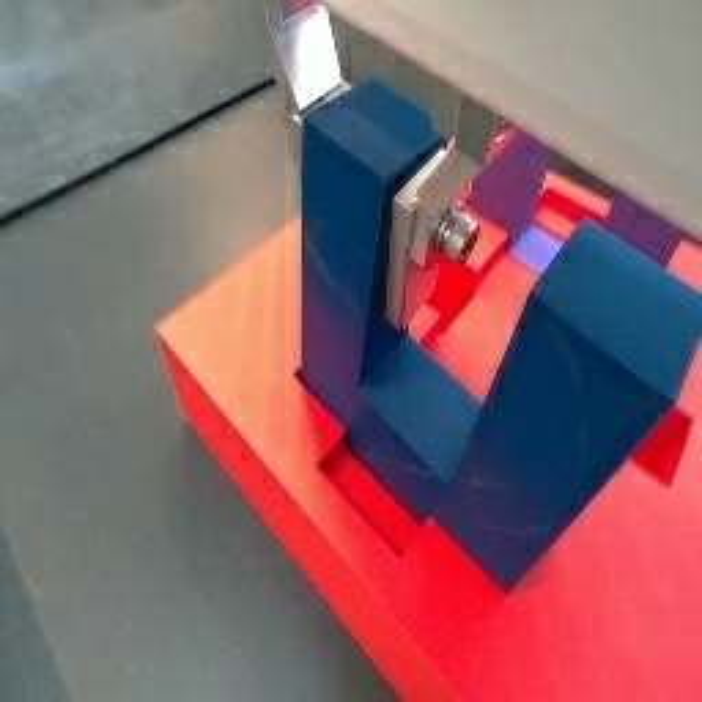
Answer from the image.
What distance is the surface at (86,626) from the camera at? Answer in centimeters. Digits only. 18.3
Which one is less deep in the scene, the surface at (26,440) or the surface at (607,267)? surface at (607,267)
the surface at (366,204) vs the surface at (270,623), which is further away surface at (270,623)
How much distance separates the camera from the surface at (308,102)? Answer in centimeters. Digits only. 12.8
Judging from the image, how far is the surface at (26,440) from the surface at (366,204)? Answer in centimeters. Digits only. 22.2
Estimate the distance between the camera and the surface at (607,272). Answer in centimeters. Digits only. 9.5
